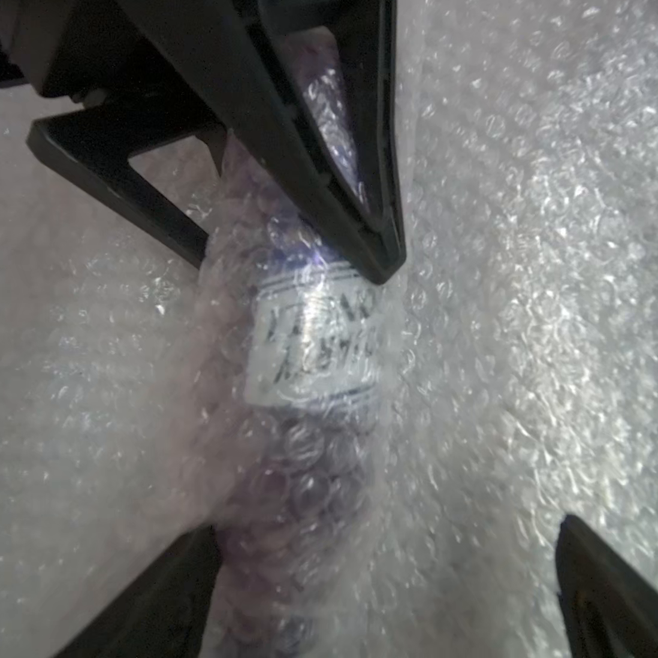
Need the left-right offset of the white label wrt the fingertips.
=> Estimate: 1.6cm left.
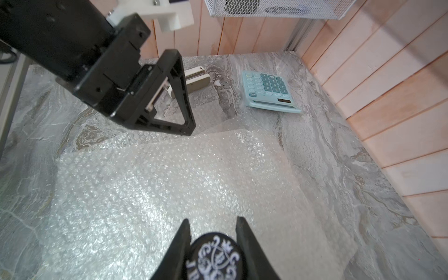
Need the left-right offset of the bubble wrap at (128,191) wrt the fingertips.
=> Estimate: 14.0cm left.
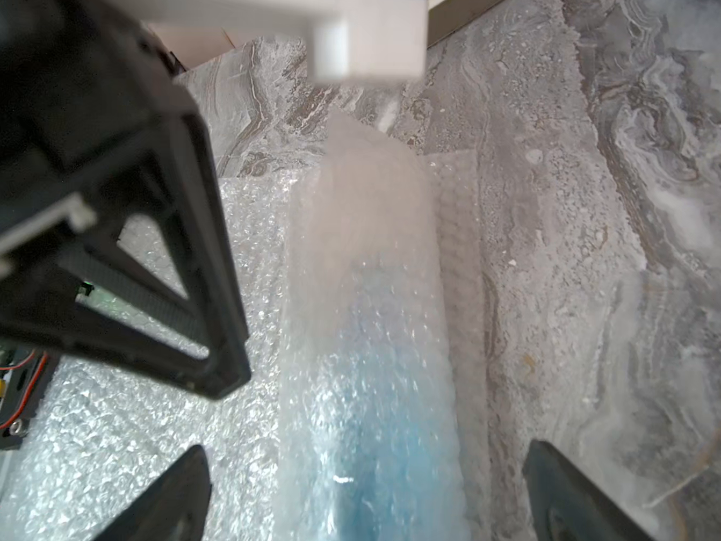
Need the left-right offset of the bubble wrap sheet at (115,426) wrt the fingertips.
=> Estimate: 17.2cm left.
